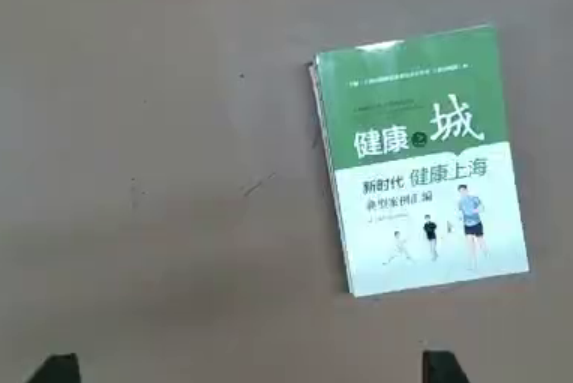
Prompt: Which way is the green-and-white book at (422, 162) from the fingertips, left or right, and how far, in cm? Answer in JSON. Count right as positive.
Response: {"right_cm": 13.6}

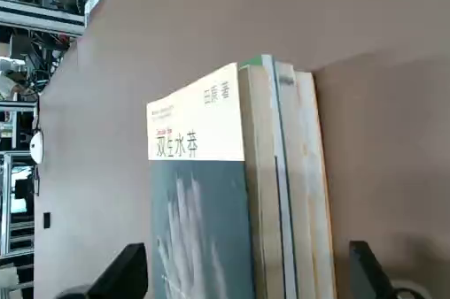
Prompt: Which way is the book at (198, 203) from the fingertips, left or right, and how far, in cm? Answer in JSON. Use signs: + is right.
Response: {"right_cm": -3.7}

